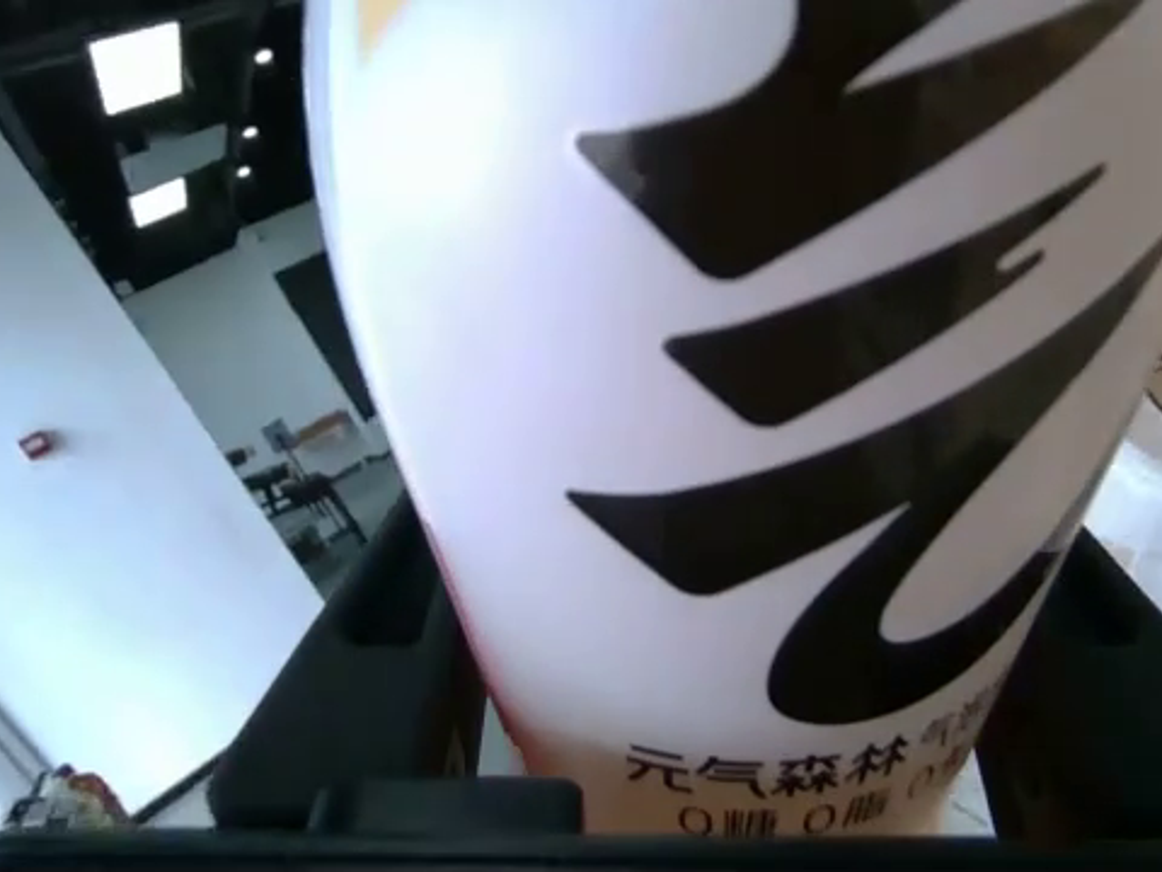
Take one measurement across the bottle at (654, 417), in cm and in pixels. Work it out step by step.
Real size ≈ 5.8 cm
Edge pixels: (383, 417), (1126, 417)
Apparent size = 1126 − 383 = 743 px
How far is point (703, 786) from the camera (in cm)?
7.6
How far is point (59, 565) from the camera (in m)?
2.714
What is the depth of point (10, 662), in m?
2.666
